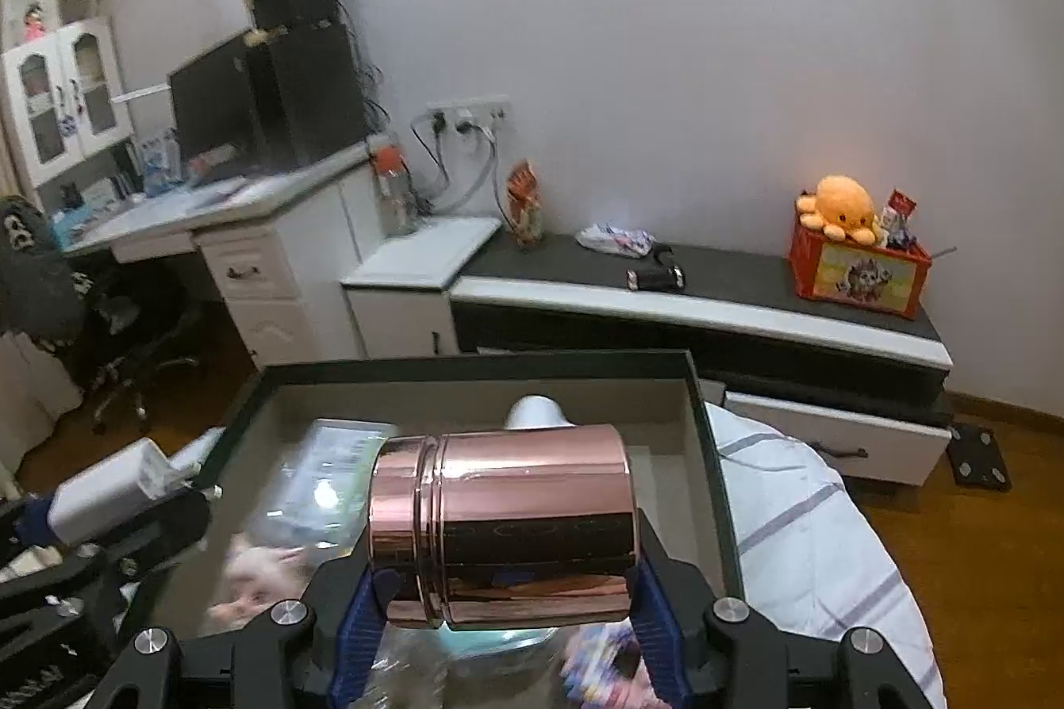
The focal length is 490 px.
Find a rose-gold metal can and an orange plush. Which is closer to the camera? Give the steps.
Rose-gold metal can: pixel (512, 527), depth: about 8.9 cm
Orange plush: pixel (839, 209), depth: about 80.3 cm
Comparison: 8.9 < 80.3
Closer to the camera: rose-gold metal can
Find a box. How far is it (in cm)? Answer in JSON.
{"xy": [830, 270], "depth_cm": 88.1}
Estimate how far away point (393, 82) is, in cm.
114.9
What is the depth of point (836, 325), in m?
0.861
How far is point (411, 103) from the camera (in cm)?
117.8
